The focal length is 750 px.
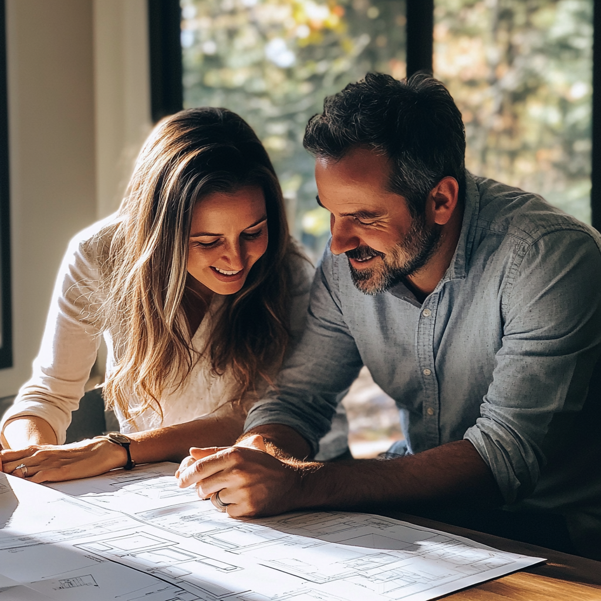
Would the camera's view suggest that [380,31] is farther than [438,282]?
Yes

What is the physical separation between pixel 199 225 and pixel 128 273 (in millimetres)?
210

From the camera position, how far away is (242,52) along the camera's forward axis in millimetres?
3203

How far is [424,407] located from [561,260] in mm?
420

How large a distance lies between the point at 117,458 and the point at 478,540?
0.65 m

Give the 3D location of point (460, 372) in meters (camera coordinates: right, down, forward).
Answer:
(0.31, 0.14, 1.46)

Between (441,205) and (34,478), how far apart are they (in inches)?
34.8

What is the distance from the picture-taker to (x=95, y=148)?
2826 mm

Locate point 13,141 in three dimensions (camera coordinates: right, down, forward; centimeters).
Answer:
(-96, -53, 250)

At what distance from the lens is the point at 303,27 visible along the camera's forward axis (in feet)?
10.5

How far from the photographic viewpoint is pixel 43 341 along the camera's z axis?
1659 mm

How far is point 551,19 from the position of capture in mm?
2596

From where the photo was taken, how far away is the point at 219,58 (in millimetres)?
3172

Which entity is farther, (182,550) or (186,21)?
(186,21)

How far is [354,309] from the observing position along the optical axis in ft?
5.10

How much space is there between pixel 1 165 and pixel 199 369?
127 cm

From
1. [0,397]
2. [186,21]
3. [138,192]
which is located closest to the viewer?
[138,192]

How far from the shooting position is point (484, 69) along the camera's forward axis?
9.73 ft

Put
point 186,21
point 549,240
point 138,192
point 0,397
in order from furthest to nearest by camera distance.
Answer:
point 186,21
point 0,397
point 138,192
point 549,240

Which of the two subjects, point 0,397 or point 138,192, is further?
point 0,397

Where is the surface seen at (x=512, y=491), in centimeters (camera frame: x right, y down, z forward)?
(35, 32, 125)

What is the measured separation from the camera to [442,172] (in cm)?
142

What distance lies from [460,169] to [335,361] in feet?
1.54
